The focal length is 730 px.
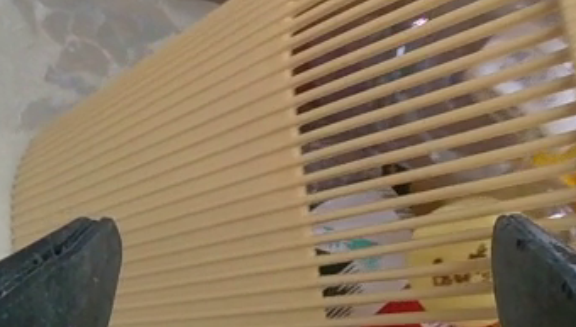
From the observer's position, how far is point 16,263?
0.116 meters

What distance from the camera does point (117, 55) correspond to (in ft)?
1.328

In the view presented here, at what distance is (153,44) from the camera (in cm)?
42.2

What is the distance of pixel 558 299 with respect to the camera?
0.106 m

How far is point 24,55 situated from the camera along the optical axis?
14.43 inches

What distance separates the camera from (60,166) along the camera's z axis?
307 mm

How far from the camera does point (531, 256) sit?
0.399 ft
